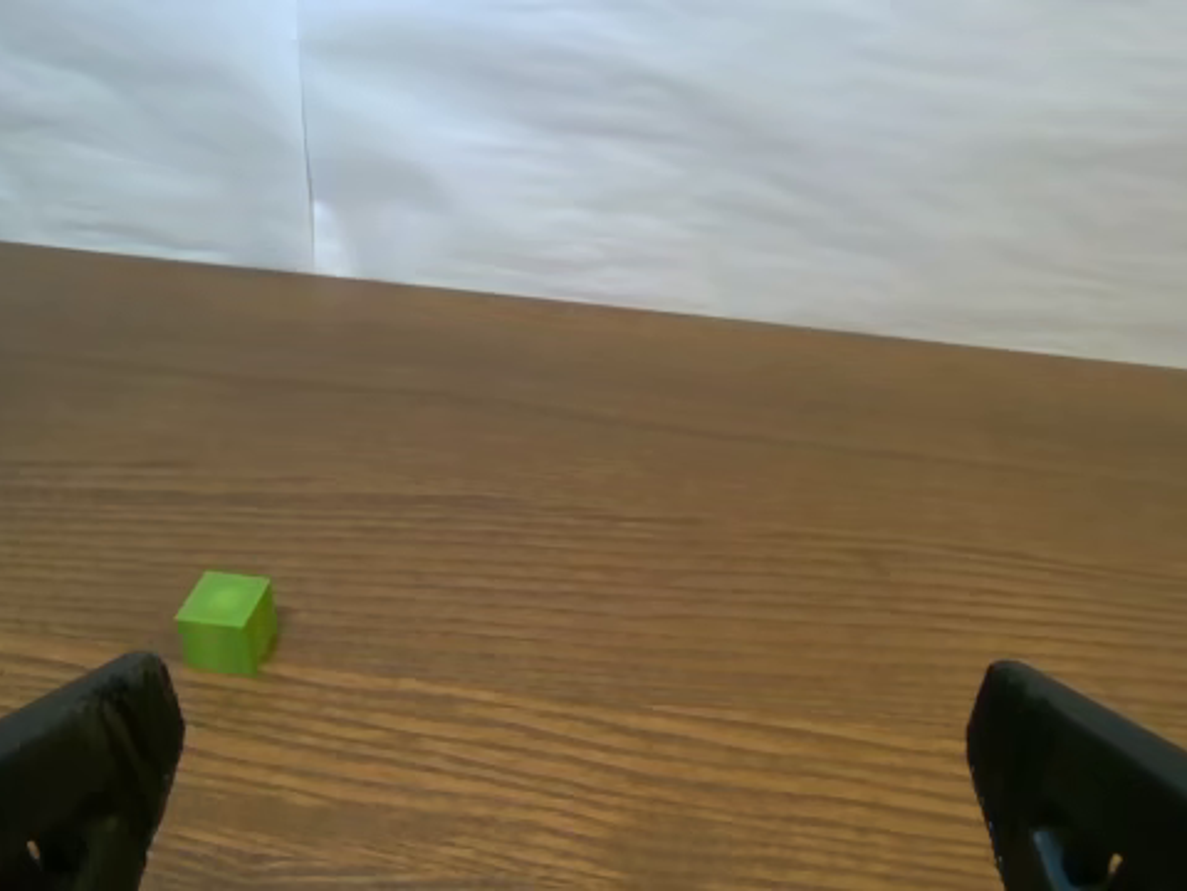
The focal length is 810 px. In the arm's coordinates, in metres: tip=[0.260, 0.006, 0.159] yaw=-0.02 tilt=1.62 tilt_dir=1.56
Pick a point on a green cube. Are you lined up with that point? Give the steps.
Green cube: at (228, 622)
Where the gripper would land if lowered straight down: below the image
Gap right in the image ≈ -0.125 m
Gap up in the image ≈ 0.140 m
Image right, in the arm's axes = (cos(yaw), sin(yaw)) = (cos(-0.02), sin(-0.02)) = (1.000, -0.020)
Image up, in the arm's axes = (-sin(yaw), cos(yaw)) = (0.020, 1.000)
Move = gap right × image right + gap up × image up = -0.125 × (1.000, -0.020) + 0.140 × (0.020, 1.000) = (-0.122, 0.143) m
Target = tip + move = (0.260, 0.006) + (-0.122, 0.143) = (0.138, 0.149) m
Length of the move = √((-0.122)² + 0.143²) = 0.188 m
Lined up (within 0.02 m)? 0.188 ≥ 0.02, so no
